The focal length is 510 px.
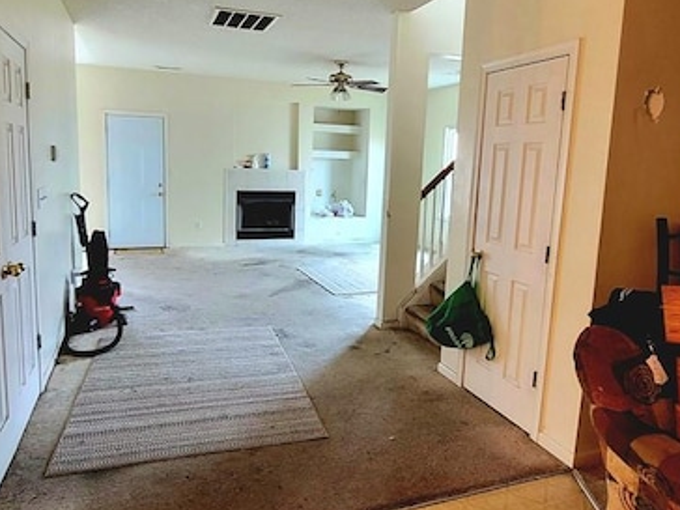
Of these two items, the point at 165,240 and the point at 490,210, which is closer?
the point at 490,210

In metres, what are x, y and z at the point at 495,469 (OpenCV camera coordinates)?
(0.73, 1.00, 2.47)

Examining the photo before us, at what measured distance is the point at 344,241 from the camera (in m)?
8.65

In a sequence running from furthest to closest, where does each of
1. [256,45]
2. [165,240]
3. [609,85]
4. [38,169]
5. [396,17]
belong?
[165,240] → [256,45] → [396,17] → [38,169] → [609,85]

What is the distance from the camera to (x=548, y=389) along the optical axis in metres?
2.66

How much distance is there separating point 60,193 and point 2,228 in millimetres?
1787

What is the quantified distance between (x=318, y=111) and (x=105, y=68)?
3390mm

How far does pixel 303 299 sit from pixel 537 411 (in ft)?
9.30

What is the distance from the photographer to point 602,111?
2.23 m

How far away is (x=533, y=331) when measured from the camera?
8.93ft

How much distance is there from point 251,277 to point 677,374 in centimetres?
478

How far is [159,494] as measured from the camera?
2.18 m

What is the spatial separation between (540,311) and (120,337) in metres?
2.96

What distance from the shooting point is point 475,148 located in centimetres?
309

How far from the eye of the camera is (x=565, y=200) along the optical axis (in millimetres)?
2457

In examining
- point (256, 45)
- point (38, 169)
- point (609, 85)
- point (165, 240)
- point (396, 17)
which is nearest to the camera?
point (609, 85)

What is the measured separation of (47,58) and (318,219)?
5645 mm

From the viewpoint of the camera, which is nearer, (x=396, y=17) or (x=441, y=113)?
(x=396, y=17)

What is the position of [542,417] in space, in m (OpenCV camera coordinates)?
(1.03, 0.82, 2.69)

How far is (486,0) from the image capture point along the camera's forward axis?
2918mm

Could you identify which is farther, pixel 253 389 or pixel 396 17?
pixel 396 17

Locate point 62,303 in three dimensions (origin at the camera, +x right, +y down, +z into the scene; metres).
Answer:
(-2.18, 0.37, 3.94)

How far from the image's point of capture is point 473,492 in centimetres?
232
